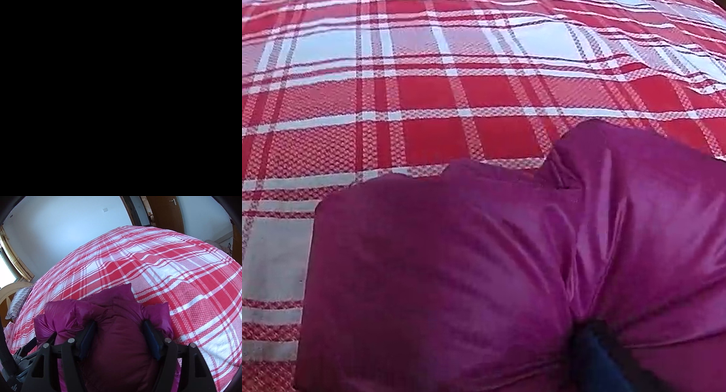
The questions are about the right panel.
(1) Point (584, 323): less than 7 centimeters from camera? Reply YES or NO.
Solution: NO.
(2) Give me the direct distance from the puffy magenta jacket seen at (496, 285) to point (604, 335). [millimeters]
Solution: Close to 34 millimeters.
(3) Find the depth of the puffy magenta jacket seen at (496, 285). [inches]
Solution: Looks like 4.0 inches.
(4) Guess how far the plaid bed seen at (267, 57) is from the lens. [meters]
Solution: Looks like 0.225 meters.
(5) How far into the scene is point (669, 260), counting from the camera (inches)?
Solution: Depth: 4.6 inches.
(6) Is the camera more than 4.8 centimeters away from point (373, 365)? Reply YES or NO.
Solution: YES.
